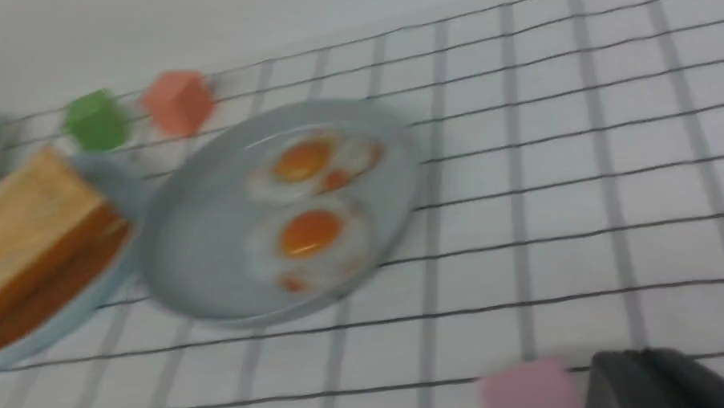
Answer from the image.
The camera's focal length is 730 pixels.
Farther one, the spot at pixel <122, 144> or the spot at pixel <630, 57>?

the spot at pixel <122, 144>

In terms of depth, which comes first from the camera: the spot at pixel <414, 396> or the spot at pixel <613, 30>?

the spot at pixel <414, 396>

Could you estimate how far the spot at pixel <260, 311> is from the camera?

401 mm

Quick one: depth of the spot at pixel <482, 325>?

354 mm

